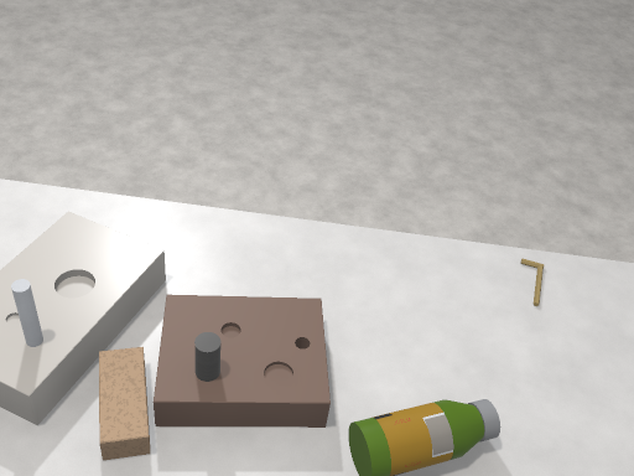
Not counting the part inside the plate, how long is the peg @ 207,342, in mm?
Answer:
35 millimeters
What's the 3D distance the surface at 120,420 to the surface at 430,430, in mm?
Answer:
223 millimeters
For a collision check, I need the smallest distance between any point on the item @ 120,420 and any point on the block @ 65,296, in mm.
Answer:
10 millimeters
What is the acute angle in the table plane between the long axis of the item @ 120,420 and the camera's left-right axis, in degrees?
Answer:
77°
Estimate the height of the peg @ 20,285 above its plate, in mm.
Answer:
61 millimeters
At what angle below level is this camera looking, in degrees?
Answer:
42°
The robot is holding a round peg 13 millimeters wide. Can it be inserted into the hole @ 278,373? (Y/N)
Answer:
Y
